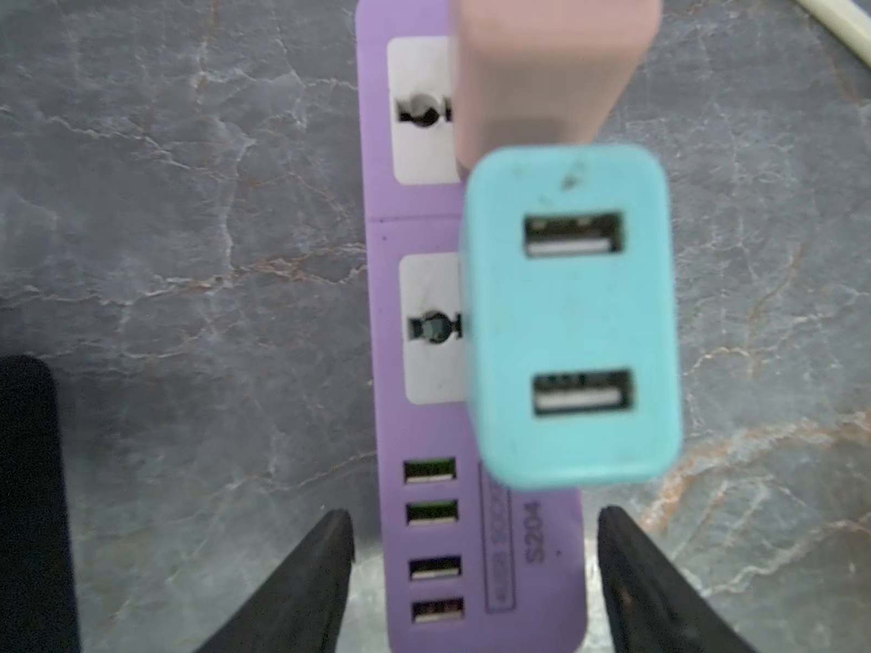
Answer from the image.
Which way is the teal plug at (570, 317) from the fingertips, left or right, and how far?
0.013m right

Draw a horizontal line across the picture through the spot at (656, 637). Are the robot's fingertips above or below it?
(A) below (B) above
(B) above

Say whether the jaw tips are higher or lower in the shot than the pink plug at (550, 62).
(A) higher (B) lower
(B) lower

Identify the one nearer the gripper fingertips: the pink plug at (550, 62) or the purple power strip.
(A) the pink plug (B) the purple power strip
(B) the purple power strip

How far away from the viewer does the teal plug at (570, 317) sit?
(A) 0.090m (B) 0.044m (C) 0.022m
(B) 0.044m

